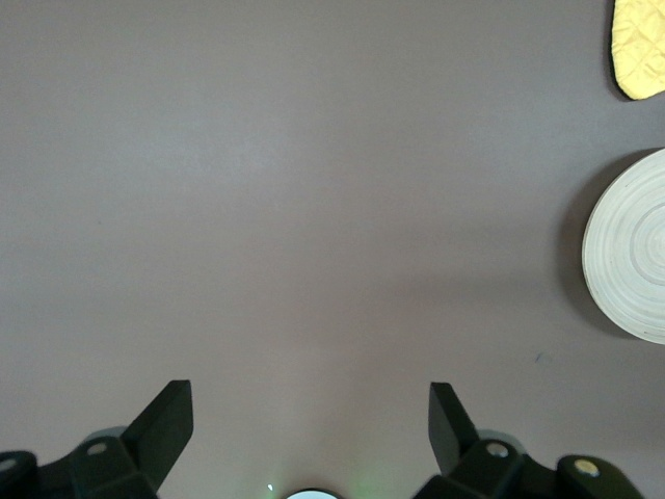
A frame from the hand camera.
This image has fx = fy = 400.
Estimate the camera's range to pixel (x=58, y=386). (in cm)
Roughly 70.1 cm
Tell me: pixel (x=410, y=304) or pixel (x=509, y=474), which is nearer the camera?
Pixel (x=509, y=474)
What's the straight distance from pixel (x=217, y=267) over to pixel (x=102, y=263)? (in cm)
Roughly 19.3 cm
